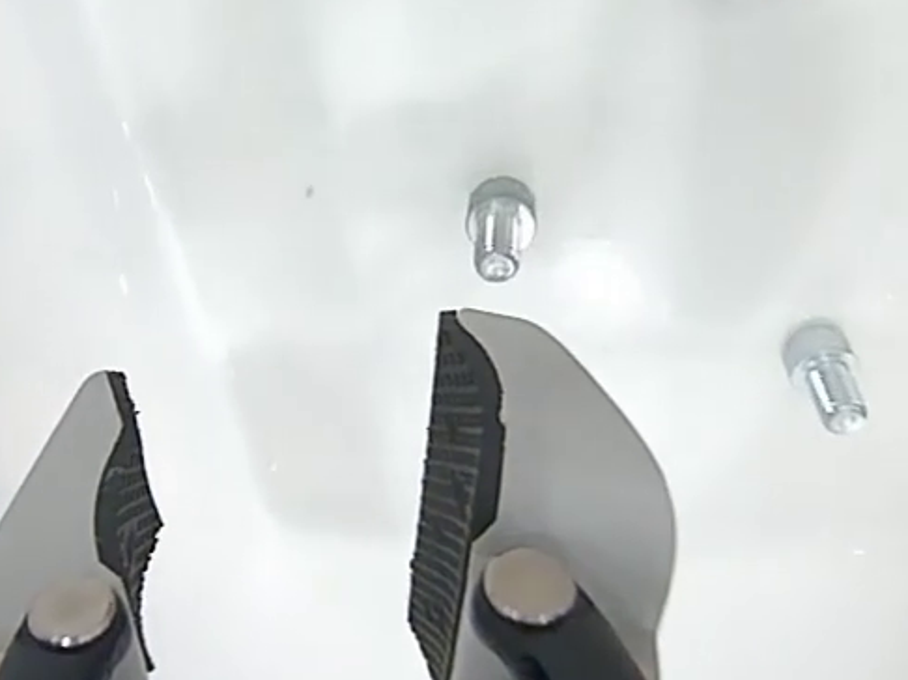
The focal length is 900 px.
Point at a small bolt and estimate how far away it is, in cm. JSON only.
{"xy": [497, 210], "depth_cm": 16.3}
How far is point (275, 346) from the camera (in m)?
0.20
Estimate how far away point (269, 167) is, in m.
0.17
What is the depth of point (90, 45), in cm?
16.1
